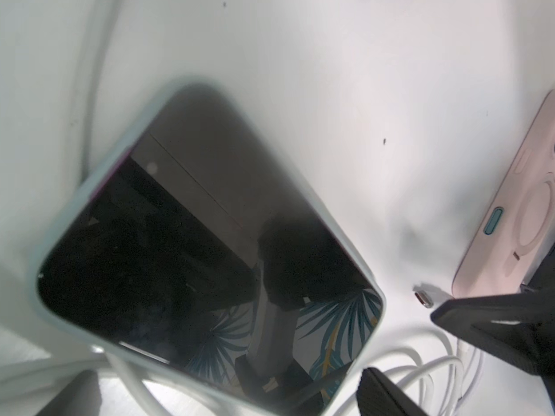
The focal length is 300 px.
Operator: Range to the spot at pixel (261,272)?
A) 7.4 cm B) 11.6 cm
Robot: B
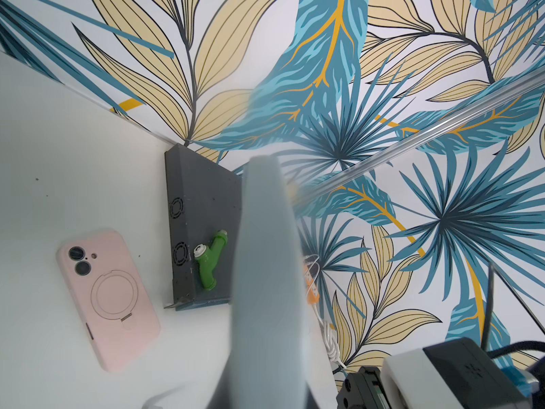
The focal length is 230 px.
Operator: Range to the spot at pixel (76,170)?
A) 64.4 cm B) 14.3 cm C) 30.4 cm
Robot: C
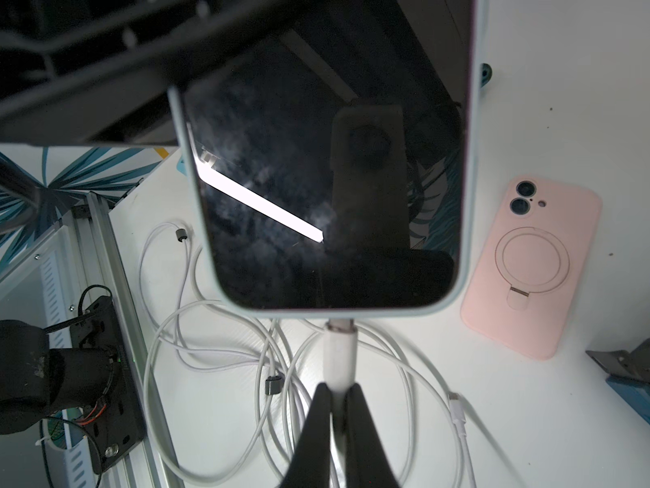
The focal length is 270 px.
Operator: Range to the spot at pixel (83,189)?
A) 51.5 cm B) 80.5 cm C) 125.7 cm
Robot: A
